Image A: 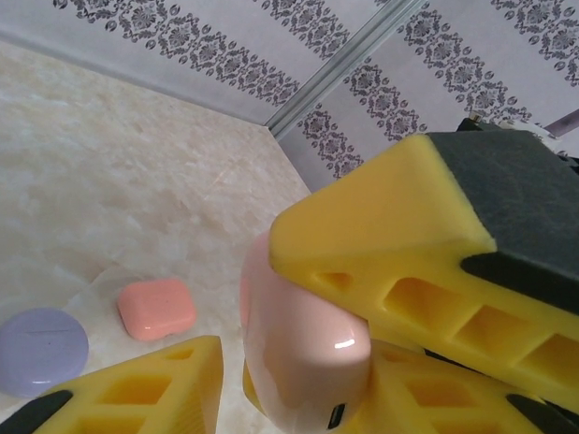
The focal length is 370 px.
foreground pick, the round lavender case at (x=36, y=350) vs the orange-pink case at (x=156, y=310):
the round lavender case
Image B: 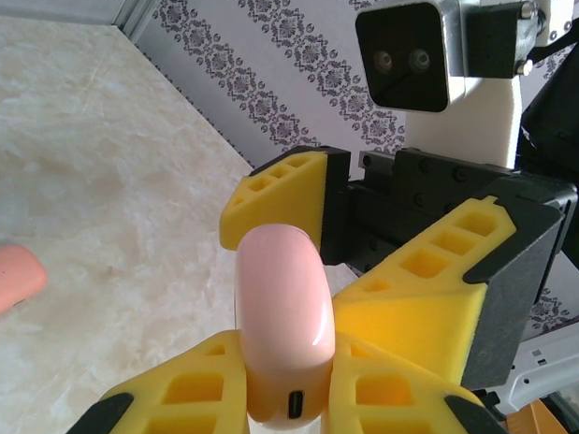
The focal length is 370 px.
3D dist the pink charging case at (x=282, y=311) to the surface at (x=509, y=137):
12 cm
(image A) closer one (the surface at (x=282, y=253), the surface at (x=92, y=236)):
the surface at (x=282, y=253)
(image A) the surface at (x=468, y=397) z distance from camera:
6 cm
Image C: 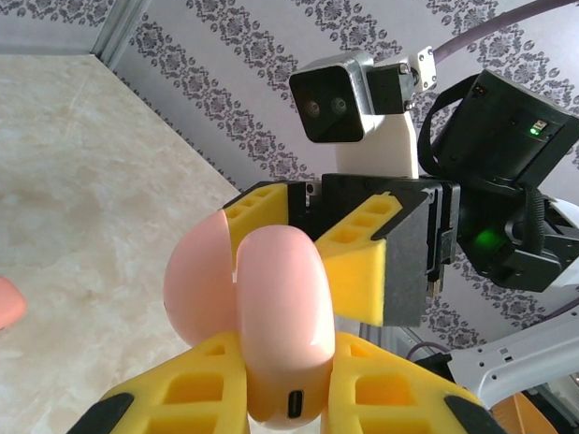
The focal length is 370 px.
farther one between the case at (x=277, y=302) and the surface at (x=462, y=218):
the surface at (x=462, y=218)
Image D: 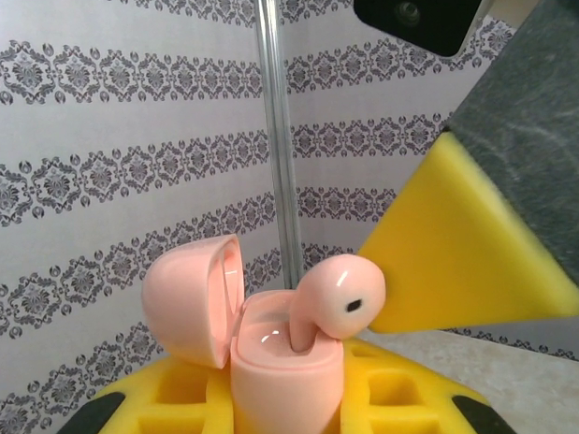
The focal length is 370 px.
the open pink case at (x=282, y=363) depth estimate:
6 cm
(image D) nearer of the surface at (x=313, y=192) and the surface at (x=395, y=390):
the surface at (x=395, y=390)
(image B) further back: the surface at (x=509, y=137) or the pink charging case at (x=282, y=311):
the surface at (x=509, y=137)
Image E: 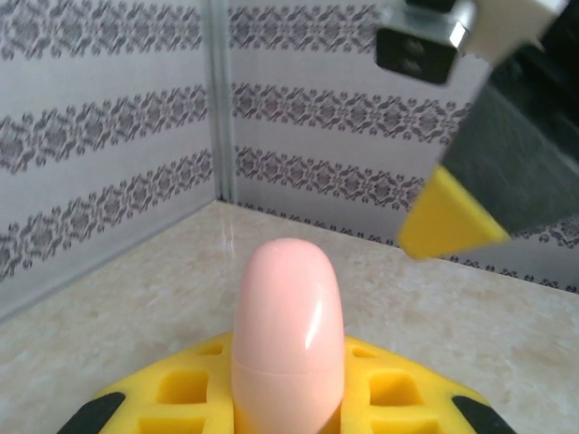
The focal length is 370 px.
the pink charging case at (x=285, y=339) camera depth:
6 cm
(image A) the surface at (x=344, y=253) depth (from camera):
6 cm
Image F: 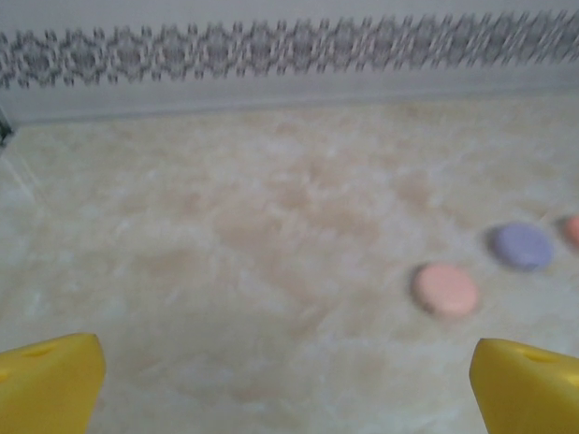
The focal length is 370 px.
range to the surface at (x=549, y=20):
55 cm
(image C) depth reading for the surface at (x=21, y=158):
42 cm
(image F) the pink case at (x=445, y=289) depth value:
30 cm
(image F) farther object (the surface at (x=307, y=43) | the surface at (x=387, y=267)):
the surface at (x=307, y=43)
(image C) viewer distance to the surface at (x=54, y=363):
30 cm
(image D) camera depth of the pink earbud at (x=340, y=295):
6 cm
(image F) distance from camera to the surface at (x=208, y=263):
34 cm
